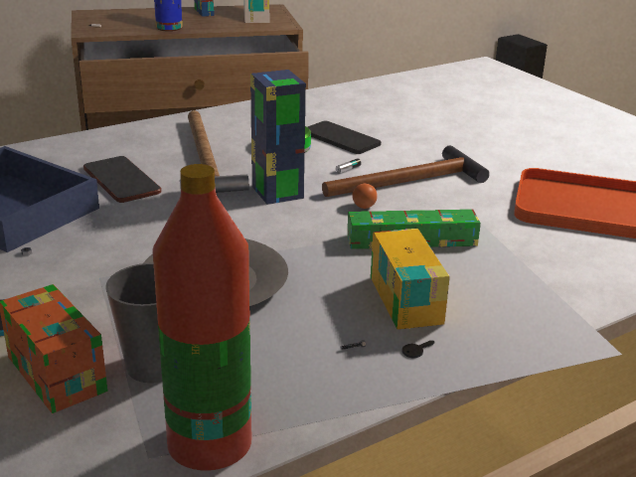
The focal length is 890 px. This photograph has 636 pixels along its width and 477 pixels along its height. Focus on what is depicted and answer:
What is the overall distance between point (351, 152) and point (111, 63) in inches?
37.79

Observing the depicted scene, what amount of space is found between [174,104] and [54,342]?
1.530 m

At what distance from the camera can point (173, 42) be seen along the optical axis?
8.584 ft

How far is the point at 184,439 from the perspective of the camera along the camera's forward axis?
0.886 metres

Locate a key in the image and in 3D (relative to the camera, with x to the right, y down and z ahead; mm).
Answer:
(415, 349), at (120, 135, 1083)

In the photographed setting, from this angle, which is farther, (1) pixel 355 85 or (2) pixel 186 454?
(1) pixel 355 85

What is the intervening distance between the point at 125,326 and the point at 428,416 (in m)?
0.356

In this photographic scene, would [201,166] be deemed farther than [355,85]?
No

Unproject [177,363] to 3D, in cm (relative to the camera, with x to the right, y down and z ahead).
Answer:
(-13.3, 11.8, 84.2)

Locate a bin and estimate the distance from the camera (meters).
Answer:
(15, 190), 1.443 meters

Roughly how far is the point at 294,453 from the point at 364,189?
572 millimetres

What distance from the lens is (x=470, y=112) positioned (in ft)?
5.959

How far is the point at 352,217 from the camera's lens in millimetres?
1308

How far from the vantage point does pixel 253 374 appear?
3.409 feet

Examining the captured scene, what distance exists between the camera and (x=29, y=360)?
983 millimetres

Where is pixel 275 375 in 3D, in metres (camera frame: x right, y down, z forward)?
(-0.049, 0.159, 1.038)

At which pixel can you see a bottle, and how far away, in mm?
(204, 327), 816 mm

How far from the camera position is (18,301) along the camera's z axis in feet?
3.346

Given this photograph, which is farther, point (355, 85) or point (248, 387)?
point (355, 85)

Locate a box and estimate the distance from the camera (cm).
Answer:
(277, 135), 137.6 cm

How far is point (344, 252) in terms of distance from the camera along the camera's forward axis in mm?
1295
